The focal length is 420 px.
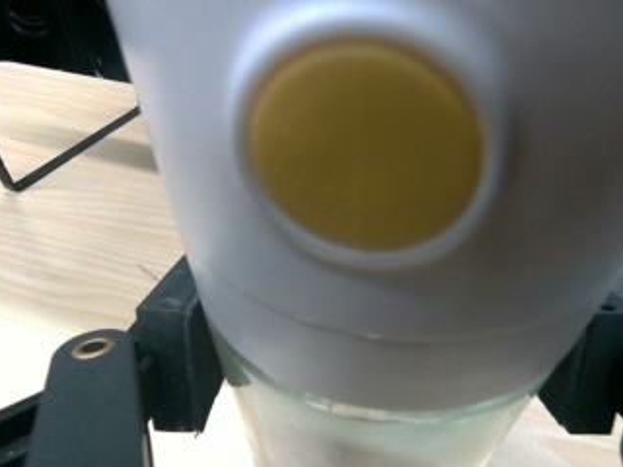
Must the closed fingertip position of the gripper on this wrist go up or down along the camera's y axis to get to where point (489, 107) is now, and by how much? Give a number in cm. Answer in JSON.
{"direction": "up", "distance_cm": 1.7}

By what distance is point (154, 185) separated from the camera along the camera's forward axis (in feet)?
1.324

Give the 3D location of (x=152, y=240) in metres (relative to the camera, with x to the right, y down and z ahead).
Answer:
(-0.128, 0.006, 0.349)

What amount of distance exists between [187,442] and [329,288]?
8.99 inches

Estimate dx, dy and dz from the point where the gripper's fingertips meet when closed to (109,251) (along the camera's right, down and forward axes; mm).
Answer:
(-170, 8, 223)

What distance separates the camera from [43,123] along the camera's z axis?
48.0 centimetres

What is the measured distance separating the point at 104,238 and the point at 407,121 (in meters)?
0.355

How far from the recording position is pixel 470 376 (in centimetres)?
5.9

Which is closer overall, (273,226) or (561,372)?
(273,226)

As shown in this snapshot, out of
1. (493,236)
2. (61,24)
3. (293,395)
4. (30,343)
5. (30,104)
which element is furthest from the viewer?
(61,24)

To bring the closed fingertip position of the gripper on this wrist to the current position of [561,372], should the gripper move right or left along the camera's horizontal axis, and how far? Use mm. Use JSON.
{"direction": "right", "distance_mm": 33}

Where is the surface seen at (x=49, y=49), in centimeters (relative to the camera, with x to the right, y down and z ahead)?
(-96.1, -67.7, 158.4)

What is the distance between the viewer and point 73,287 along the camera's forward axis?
30.8 cm

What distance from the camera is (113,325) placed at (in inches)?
11.16

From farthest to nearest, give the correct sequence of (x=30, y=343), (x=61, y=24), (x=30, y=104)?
1. (x=61, y=24)
2. (x=30, y=104)
3. (x=30, y=343)

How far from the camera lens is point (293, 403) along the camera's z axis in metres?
0.067

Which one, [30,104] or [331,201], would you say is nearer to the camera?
[331,201]

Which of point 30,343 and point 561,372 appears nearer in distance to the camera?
point 561,372

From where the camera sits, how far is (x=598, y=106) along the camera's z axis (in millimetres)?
35

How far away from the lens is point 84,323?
0.284 metres

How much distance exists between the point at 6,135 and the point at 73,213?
17.3 cm

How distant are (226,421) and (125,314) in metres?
0.104

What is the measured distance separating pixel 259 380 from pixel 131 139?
45.4 centimetres

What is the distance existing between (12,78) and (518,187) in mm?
699

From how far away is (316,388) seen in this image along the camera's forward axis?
6.2cm

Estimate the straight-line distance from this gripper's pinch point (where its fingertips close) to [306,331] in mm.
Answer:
58

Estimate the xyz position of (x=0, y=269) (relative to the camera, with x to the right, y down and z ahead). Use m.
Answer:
(-0.229, 0.027, 0.319)
